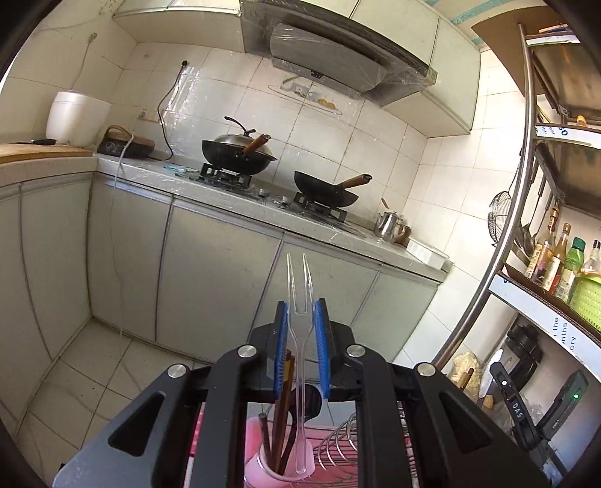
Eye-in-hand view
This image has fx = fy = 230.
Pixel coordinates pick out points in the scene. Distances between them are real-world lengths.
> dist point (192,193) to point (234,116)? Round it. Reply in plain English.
They're about 69 centimeters apart.
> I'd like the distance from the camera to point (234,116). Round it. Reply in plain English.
108 centimeters, roughly.
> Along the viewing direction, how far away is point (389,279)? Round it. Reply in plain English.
Roughly 89 centimeters from the viewpoint.
